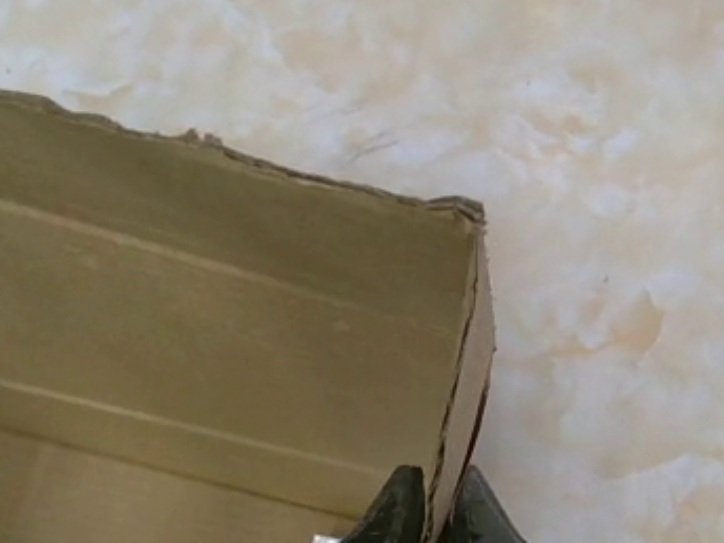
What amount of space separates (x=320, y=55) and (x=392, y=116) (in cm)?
3.8

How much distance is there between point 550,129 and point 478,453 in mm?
115

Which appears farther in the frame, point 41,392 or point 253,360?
point 41,392

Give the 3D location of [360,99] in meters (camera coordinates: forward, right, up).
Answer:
(0.308, 0.001, 0.061)

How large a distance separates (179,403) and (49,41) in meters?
0.190

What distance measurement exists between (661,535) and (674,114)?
0.467 feet

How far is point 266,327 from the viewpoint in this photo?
177 millimetres

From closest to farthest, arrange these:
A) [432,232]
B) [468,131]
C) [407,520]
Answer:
[407,520]
[432,232]
[468,131]

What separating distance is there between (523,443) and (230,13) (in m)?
0.197

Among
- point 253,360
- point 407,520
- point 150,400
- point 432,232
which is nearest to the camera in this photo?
point 407,520

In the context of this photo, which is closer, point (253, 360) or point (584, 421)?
point (253, 360)

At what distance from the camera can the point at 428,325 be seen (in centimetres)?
15.9

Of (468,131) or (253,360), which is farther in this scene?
(468,131)

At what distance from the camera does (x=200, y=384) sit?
0.206m

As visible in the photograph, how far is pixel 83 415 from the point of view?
24.1 centimetres

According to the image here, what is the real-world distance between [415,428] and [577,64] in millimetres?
166

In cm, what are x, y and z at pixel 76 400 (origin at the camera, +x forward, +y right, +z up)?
(23.3, -7.7, -3.6)

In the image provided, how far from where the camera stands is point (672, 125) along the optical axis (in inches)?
11.00

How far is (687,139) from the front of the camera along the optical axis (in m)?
0.276

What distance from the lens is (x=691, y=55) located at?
28.7 centimetres

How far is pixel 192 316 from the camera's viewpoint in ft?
0.598

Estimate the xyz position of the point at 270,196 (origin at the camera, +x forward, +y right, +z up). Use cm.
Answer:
(14.7, -1.5, 1.2)

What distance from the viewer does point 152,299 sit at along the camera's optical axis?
0.597ft
